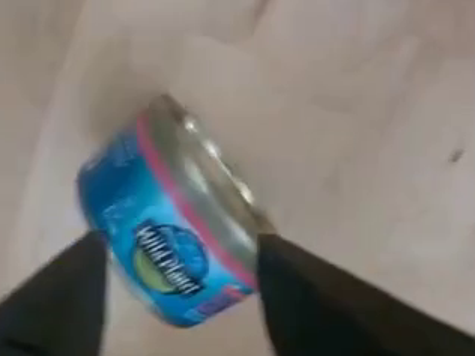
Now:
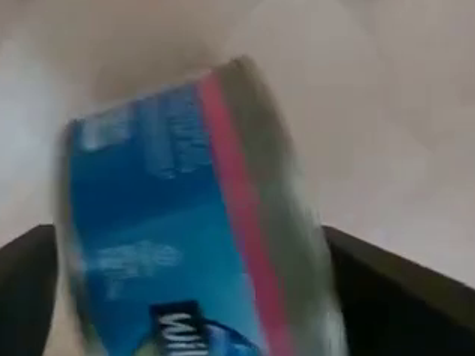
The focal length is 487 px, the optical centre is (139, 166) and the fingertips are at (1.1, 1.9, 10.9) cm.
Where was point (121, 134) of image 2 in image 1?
[103, 154]
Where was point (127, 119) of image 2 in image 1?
[105, 146]
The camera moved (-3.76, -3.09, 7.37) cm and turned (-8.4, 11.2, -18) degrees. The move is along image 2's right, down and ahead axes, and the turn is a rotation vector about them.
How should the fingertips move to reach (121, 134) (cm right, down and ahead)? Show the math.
In image 1: (103, 154)
Lens distortion: small
With the camera's turn undone = (103, 154) rotated by (8.4, -11.2, 18) degrees = (22, 55)
Disparity in x = 22 - 121 = -99 px
Pixels from centre = 22 - 139 = -117 px
Depth = (focal length * move right - pixels from centre * move ahead) / disparity = (487 * (-3.76) - (-117) * 7.37) / (-99) = (-1831.12 - (-862.29)) / (-99) = -968.83 / (-99) = 9.8 cm
Right of the camera = (x - centre x) * depth / focal length = (121 - 139) * 9.8 / 487 = -0.4 cm
Down from the camera = (y - centre y) * depth / focal length = (134 - 166) * 9.8 / 487 = -0.6 cm
From the fingertips = (right, down, depth) - fingertips = (-0.4, -0.6, 9.8) - (1.1, 1.9, 10.9) = (-1.5, -2.5, -1.1) cm
Is that point where the fingertips would close? no
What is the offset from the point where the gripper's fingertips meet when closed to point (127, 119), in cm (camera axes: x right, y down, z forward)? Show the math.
In image 1: (105, 146)
Lens distortion: small
With the camera's turn undone = (105, 146) rotated by (8.4, -11.2, 18) degrees = (27, 47)
Disparity in x = 27 - 127 = -100 px
Pixels from centre = 27 - 139 = -112 px
Depth = (focal length * move right - pixels from centre * move ahead) / disparity = (487 * (-3.76) - (-112) * 7.37) / (-100) = (-1831.12 - (-825.44)) / (-100) = -1005.68 / (-100) = 10.1 cm
Right of the camera = (x - centre x) * depth / focal length = (127 - 139) * 10.1 / 487 = -0.2 cm
Down from the camera = (y - centre y) * depth / focal length = (119 - 166) * 10.1 / 487 = -1.0 cm
From the fingertips = (right, down, depth) - fingertips = (-0.2, -1.0, 10.1) - (1.1, 1.9, 10.9) = (-1.3, -2.9, -0.8) cm
Is that point where the fingertips would close? no
